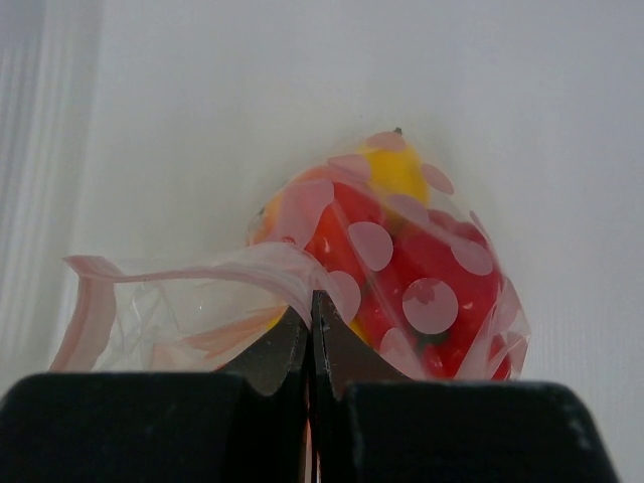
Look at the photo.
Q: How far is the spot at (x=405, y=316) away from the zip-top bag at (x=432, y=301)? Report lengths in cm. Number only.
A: 1.7
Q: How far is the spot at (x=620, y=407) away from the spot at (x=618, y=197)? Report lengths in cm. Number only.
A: 16.6
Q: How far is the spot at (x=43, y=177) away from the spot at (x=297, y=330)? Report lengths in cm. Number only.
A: 31.4
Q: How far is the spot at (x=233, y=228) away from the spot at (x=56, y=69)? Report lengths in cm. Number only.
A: 20.1
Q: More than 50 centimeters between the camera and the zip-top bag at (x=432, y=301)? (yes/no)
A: no
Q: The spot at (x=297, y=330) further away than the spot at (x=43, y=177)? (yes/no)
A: no
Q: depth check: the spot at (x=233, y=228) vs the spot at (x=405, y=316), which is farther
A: spot at (x=233, y=228)
